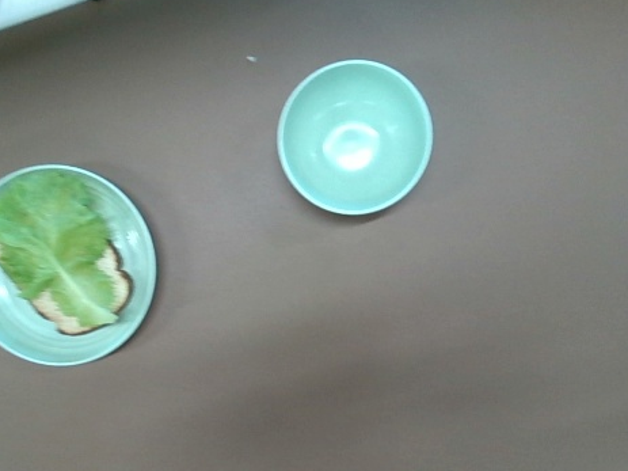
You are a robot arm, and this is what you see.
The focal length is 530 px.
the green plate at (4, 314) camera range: 53.7 cm
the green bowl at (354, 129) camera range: 50.4 cm
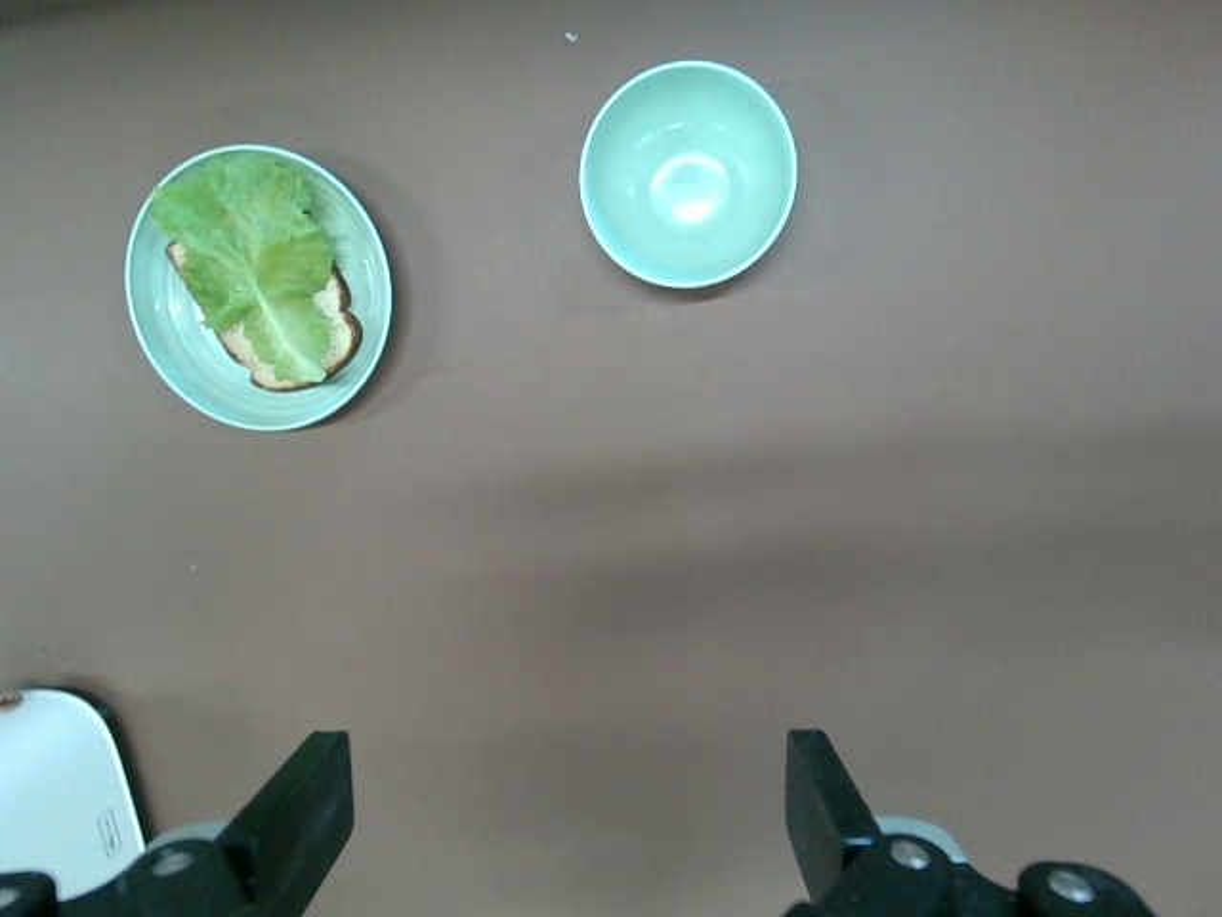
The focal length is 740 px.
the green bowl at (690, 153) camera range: 49.1 cm
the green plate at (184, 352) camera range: 54.9 cm
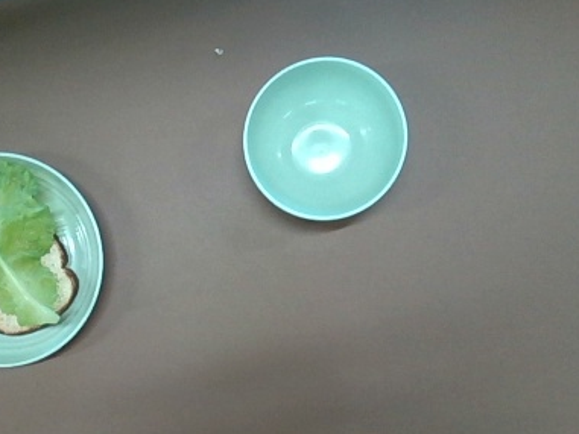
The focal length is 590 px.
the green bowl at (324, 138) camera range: 52.8 cm
